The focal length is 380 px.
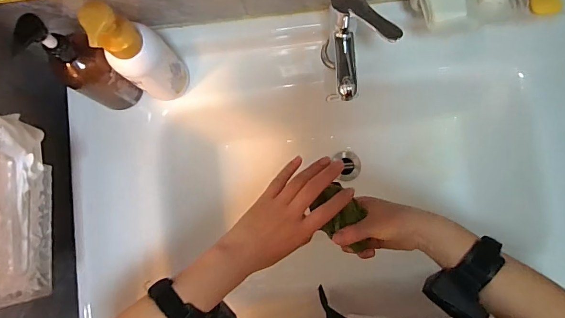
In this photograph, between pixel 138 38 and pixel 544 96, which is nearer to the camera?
pixel 138 38

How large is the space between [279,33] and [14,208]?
43.0 centimetres

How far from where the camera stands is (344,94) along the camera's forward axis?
1.693 feet

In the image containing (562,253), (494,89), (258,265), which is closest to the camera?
(258,265)

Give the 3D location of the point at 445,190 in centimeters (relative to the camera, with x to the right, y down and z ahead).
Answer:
(33.2, 6.3, 73.0)

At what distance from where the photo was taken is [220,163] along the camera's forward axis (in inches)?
29.01

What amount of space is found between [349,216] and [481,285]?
167 mm

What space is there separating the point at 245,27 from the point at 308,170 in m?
0.296

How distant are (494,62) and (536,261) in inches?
13.90

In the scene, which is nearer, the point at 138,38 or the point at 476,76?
the point at 138,38

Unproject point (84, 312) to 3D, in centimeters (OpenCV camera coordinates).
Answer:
(-30.4, 23.9, 60.1)

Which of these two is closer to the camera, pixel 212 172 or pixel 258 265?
pixel 258 265

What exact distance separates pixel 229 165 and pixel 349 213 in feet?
1.182

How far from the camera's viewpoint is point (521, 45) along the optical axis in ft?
1.941

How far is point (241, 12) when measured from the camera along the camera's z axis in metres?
0.592

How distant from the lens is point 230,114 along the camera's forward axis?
0.698 m

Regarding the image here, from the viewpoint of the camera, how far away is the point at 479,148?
67.7 centimetres

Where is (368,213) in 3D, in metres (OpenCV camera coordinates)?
(0.106, 0.067, 0.446)

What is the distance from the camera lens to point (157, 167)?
0.651 m

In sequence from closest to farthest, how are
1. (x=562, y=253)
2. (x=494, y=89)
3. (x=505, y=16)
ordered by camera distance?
(x=505, y=16) → (x=562, y=253) → (x=494, y=89)

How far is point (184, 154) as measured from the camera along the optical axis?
0.688 metres

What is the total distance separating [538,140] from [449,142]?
158 mm

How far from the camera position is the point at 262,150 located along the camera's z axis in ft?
2.491
